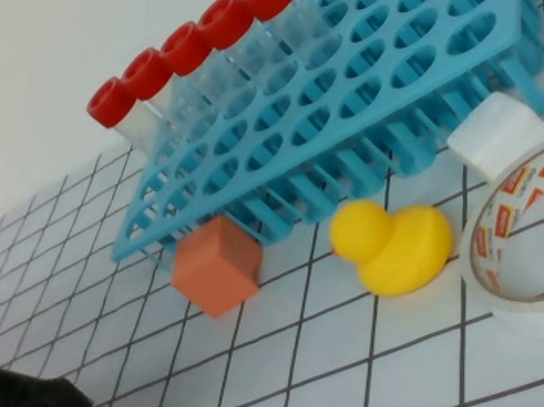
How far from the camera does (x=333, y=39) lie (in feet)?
1.54

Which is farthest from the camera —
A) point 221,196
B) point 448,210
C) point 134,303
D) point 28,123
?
point 28,123

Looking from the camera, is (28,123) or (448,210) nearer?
(448,210)

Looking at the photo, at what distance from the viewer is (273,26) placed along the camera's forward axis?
46.1cm

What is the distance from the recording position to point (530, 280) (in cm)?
33.9

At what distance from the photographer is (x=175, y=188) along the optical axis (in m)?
0.50

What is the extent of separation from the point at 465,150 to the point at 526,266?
57 millimetres

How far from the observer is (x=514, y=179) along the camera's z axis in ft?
1.18

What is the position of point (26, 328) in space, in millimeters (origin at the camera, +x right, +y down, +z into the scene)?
(-163, 83, 625)

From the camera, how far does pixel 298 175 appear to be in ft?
1.42

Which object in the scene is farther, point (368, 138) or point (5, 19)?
point (5, 19)

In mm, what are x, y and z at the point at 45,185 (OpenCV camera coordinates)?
(-196, -15, 808)

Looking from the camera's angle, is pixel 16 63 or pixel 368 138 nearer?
pixel 368 138

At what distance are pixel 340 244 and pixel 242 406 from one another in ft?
0.31

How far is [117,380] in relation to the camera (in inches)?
19.59

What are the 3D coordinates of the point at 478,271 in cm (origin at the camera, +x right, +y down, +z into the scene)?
(7.7, 2.5, 34.3)

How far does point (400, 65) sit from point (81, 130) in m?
0.41

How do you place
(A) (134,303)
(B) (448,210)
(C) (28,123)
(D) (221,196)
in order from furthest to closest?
(C) (28,123) > (A) (134,303) > (D) (221,196) > (B) (448,210)

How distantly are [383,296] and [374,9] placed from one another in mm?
154

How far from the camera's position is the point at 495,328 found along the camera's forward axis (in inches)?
13.23

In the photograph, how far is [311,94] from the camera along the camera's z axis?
0.46 meters

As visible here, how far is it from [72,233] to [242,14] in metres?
0.28

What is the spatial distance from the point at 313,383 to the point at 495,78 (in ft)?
0.50
